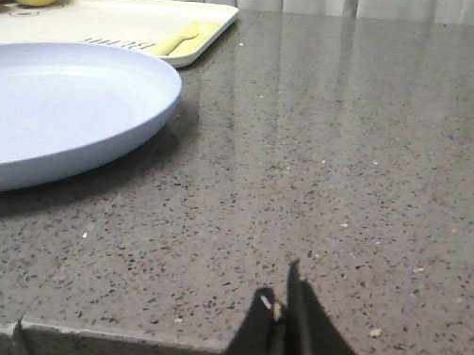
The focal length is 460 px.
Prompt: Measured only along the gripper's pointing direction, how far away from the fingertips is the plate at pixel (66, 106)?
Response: about 25.6 cm

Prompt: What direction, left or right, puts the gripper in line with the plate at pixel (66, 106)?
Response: left

